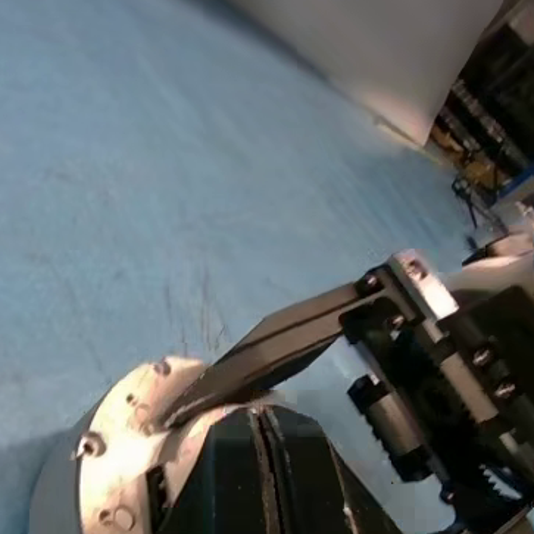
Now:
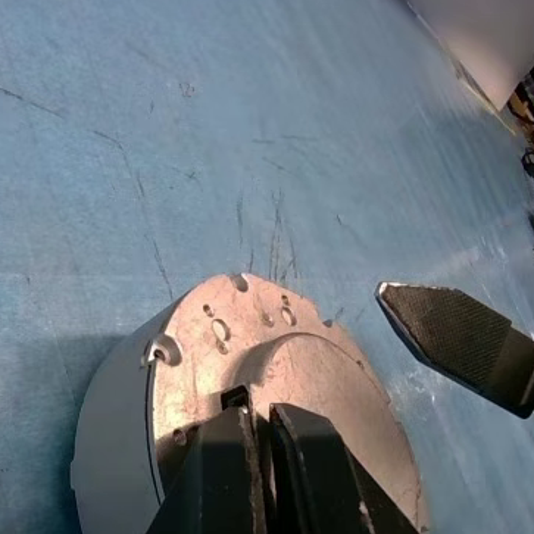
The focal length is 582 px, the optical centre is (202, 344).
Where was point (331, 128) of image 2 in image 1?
[251, 200]
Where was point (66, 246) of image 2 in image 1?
[7, 360]
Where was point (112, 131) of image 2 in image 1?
[39, 251]
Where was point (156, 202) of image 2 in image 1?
[86, 304]
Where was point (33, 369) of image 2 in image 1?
out of view
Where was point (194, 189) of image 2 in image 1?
[121, 285]
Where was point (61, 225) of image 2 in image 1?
[0, 343]
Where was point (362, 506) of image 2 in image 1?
on the gripper
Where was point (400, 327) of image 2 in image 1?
moved
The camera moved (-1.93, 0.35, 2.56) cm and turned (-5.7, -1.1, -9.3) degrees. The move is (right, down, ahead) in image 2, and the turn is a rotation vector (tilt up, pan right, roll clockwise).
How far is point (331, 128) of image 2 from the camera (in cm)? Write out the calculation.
Same point in image 1: (251, 200)
Lens distortion: small
Without the rotation = (251, 200) rotated by (5.7, 1.1, 9.3) degrees = (292, 148)
Disparity in x = 292 - 331 = -39 px
Pixels from centre = 292 - 202 = 90 px
Depth = (focal length * move right - pixels from centre * move ahead) / disparity = (582 * (-1.93) - 90 * 2.56) / (-39) = (-1123.26 - 230.4) / (-39) = -1353.66 / (-39) = 34.7 cm
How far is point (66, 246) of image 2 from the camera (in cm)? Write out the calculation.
Same point in image 1: (7, 360)
Lens distortion: small
Without the rotation = (7, 360) rotated by (5.7, 1.1, 9.3) degrees = (23, 272)
Disparity in x = 23 - 66 = -43 px
Pixels from centre = 23 - 202 = -179 px
Depth = (focal length * move right - pixels from centre * move ahead) / disparity = (582 * (-1.93) - (-179) * 2.56) / (-43) = (-1123.26 - (-458.24)) / (-43) = -665.02 / (-43) = 15.5 cm
